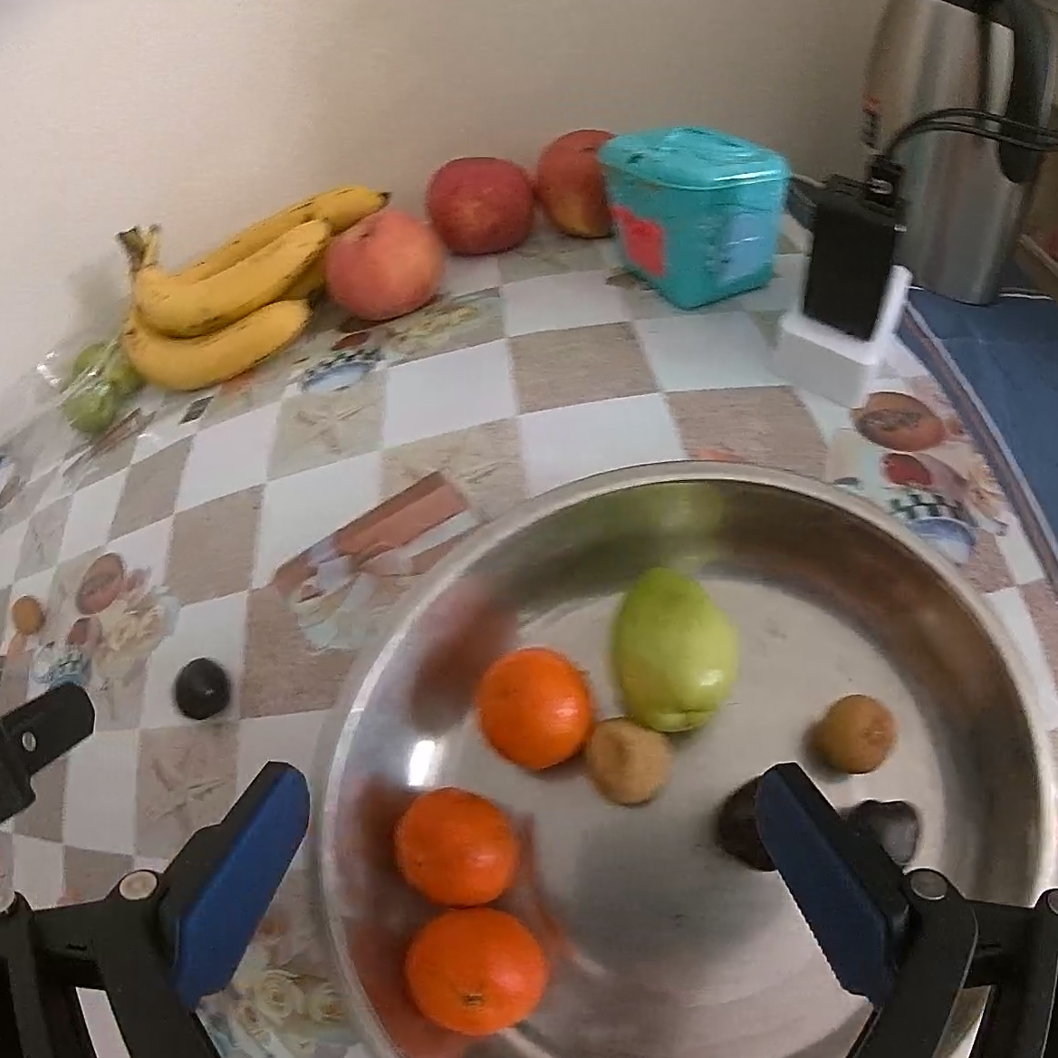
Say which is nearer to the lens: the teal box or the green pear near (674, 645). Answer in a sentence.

Pretty sure it's the green pear.

